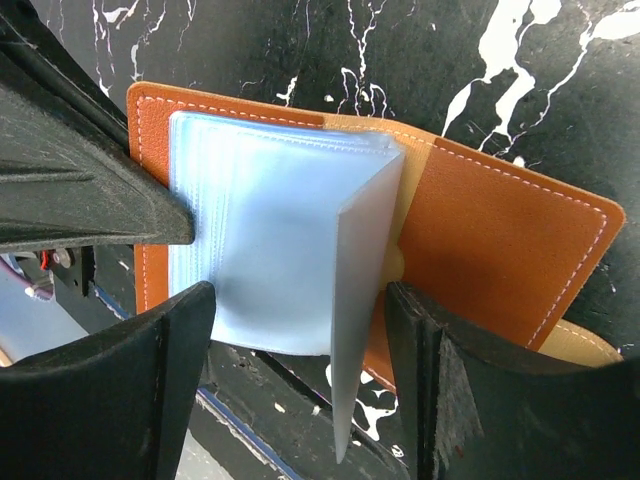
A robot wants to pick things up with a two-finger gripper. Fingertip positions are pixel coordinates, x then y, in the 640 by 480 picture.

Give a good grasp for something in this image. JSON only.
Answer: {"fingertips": [[340, 376], [393, 405]]}

